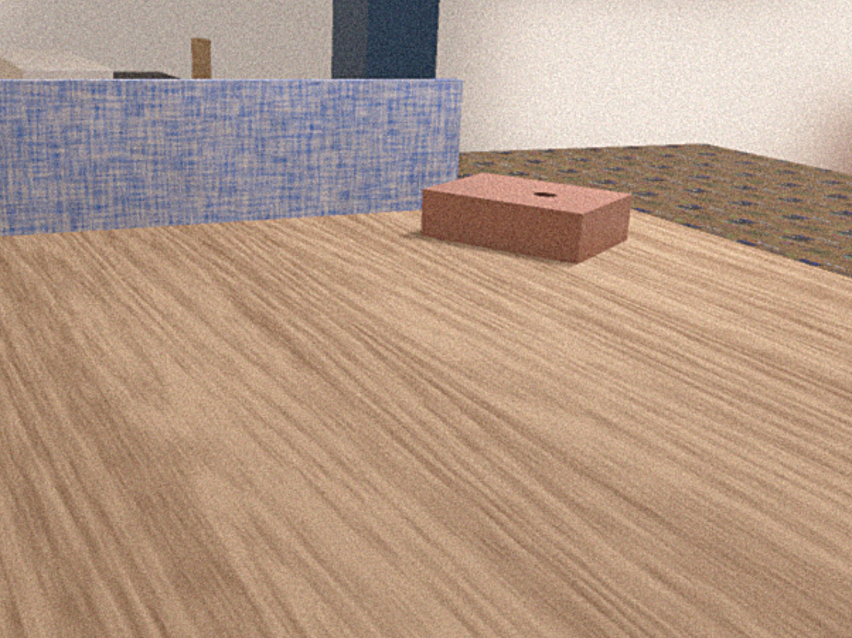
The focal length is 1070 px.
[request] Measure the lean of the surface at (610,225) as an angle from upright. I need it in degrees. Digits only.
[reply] 0
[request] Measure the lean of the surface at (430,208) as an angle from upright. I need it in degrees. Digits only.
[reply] 0
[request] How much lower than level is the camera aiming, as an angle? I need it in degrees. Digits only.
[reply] 17
